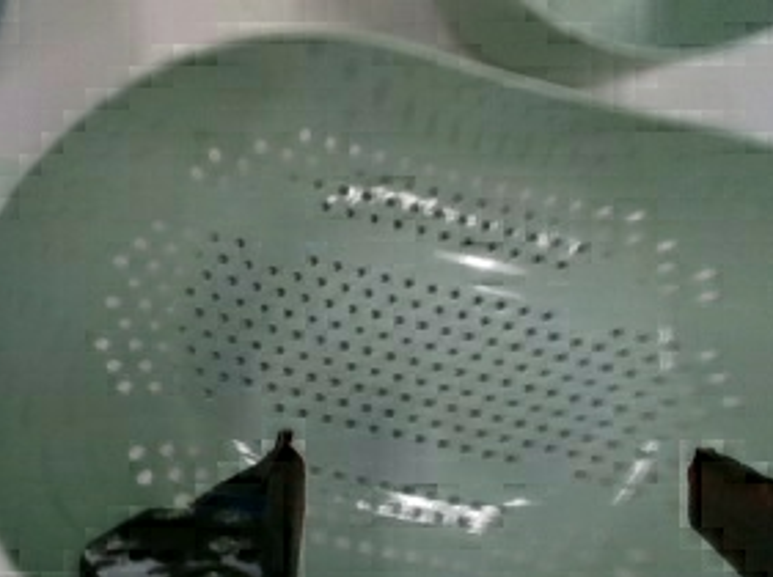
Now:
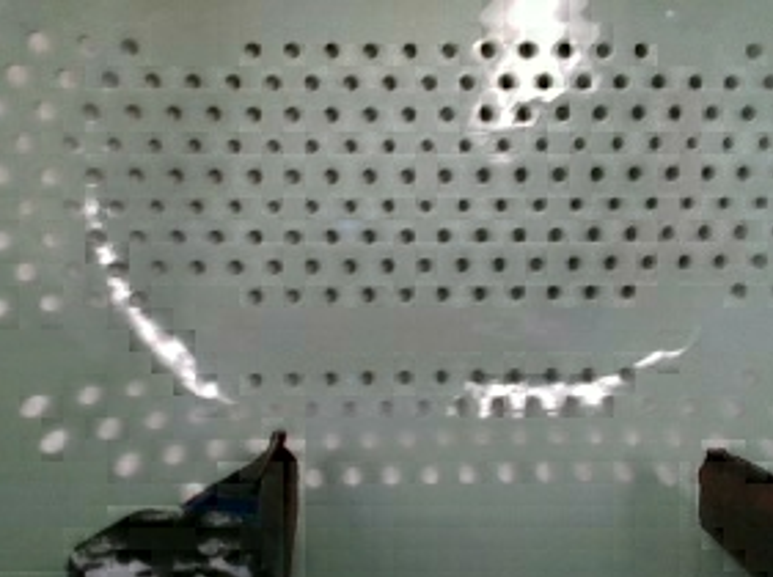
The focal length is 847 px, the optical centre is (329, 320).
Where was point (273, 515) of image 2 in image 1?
on the gripper
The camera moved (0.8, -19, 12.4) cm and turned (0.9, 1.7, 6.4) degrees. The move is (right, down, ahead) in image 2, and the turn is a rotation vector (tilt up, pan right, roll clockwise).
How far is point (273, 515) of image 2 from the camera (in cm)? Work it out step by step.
Match in image 1: it moves with the camera, so can't triangulate
Estimated depth ≈ 13.1 cm
